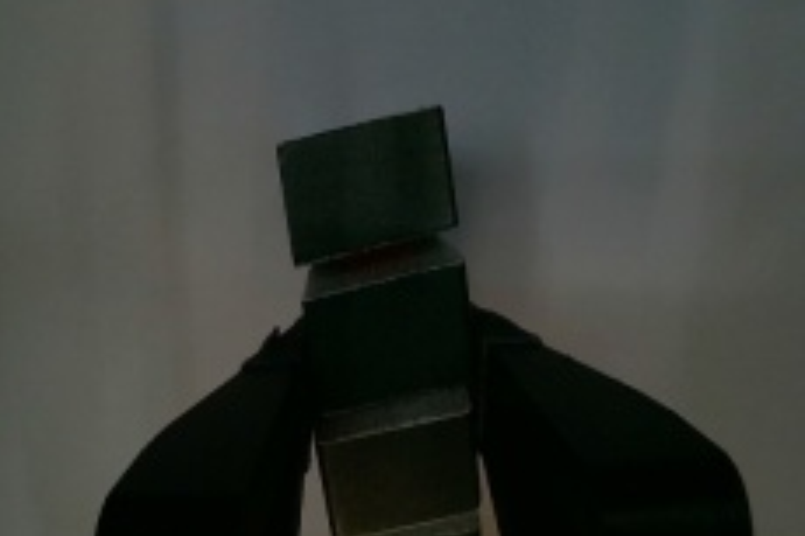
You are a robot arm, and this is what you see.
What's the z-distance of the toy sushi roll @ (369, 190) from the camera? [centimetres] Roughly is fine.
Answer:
12 cm
